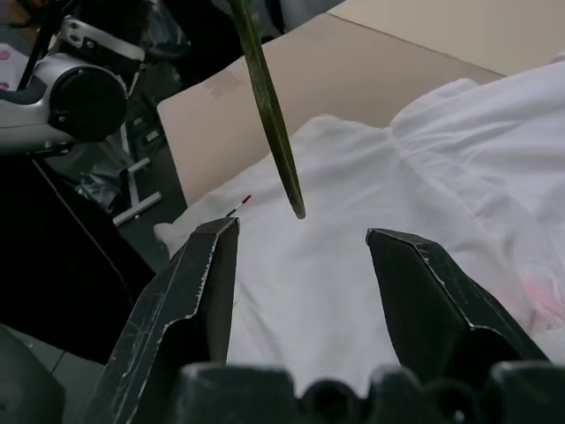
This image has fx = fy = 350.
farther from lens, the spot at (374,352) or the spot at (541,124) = the spot at (541,124)
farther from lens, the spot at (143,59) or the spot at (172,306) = the spot at (143,59)
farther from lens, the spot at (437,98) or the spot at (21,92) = the spot at (437,98)
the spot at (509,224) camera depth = 23.8 cm
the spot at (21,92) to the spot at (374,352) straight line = 33.8 cm
